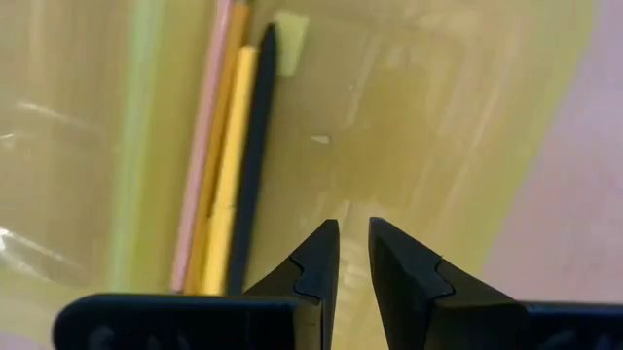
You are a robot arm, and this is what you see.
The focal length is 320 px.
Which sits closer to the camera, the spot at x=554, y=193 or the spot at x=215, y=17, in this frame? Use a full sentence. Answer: Comparing the spot at x=554, y=193 and the spot at x=215, y=17, the smaller distance from the camera belongs to the spot at x=215, y=17.
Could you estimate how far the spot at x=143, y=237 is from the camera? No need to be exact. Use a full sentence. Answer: The spot at x=143, y=237 lies at roughly 6 inches from the camera.
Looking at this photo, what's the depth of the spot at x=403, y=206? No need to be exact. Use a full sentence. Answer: The estimated depth of the spot at x=403, y=206 from the camera is 6 inches.
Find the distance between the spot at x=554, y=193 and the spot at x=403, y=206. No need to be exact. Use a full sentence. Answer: The distance from the spot at x=554, y=193 to the spot at x=403, y=206 is 3 inches.
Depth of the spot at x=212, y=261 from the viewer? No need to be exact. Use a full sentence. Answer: The distance between the camera and the spot at x=212, y=261 comes out to 6 inches.
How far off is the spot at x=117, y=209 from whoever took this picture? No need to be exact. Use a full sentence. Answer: The depth of the spot at x=117, y=209 is 6 inches.
